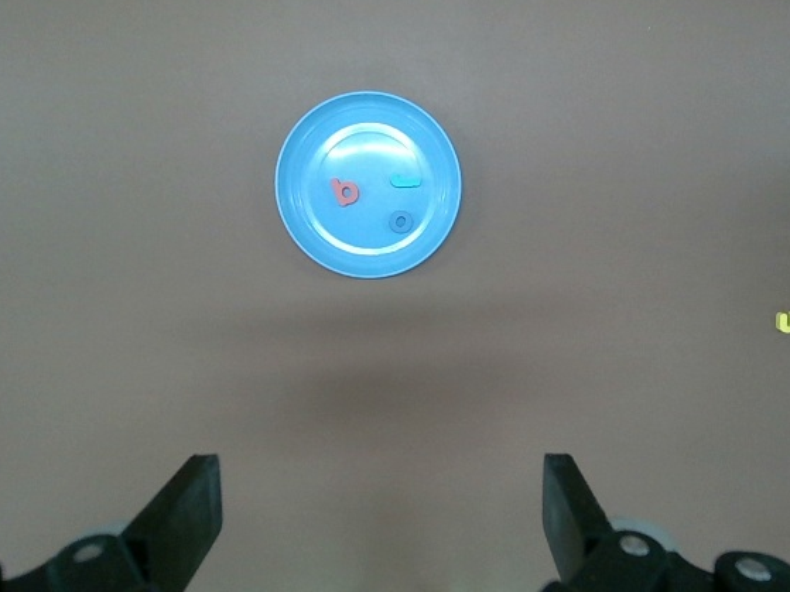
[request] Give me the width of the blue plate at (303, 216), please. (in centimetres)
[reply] 19.8
